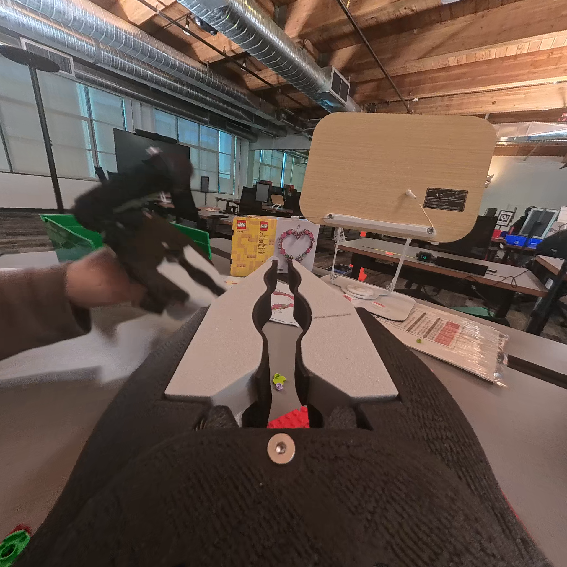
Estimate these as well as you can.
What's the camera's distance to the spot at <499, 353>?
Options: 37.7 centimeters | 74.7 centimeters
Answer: 37.7 centimeters
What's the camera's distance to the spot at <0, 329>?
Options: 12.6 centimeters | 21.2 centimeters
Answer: 21.2 centimeters
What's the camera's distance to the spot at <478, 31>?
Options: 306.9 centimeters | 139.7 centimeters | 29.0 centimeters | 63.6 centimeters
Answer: 306.9 centimeters
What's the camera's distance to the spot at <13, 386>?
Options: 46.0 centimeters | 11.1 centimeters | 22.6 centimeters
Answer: 22.6 centimeters
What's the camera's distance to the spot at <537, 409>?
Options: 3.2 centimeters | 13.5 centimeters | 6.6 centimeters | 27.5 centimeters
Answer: 27.5 centimeters
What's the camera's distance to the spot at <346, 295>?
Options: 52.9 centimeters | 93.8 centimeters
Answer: 52.9 centimeters
